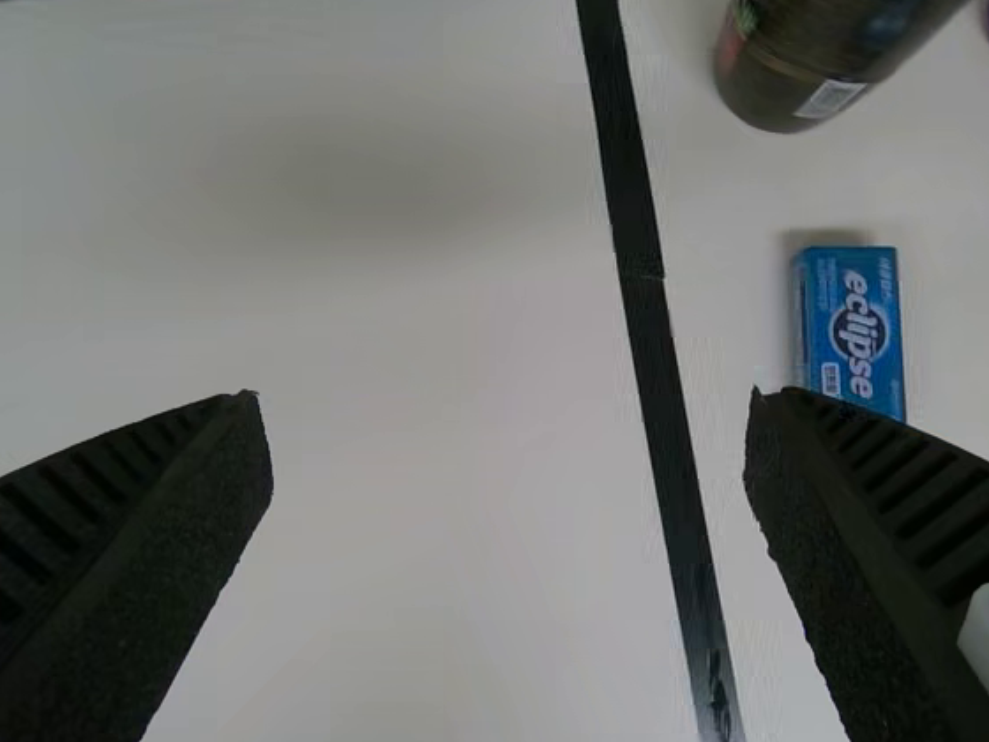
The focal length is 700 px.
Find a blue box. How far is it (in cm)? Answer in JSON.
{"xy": [848, 308], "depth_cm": 27.7}
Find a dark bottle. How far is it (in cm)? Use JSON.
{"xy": [825, 20], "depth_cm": 22.0}
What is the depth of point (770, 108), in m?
0.282
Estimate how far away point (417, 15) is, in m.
0.307
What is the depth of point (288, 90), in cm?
30.3
